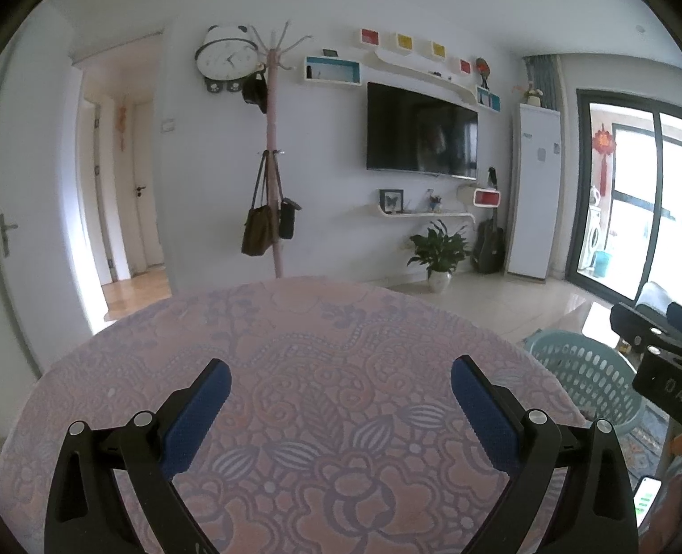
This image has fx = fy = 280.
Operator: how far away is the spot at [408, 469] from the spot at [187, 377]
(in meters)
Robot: 0.212 m
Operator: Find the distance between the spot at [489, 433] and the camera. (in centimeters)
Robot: 6.8 cm
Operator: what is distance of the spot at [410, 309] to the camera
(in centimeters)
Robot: 33.6 cm
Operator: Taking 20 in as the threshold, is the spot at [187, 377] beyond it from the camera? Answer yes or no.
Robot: no
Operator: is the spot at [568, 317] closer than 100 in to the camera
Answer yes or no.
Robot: yes
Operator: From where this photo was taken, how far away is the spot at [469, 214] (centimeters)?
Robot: 215.3 cm
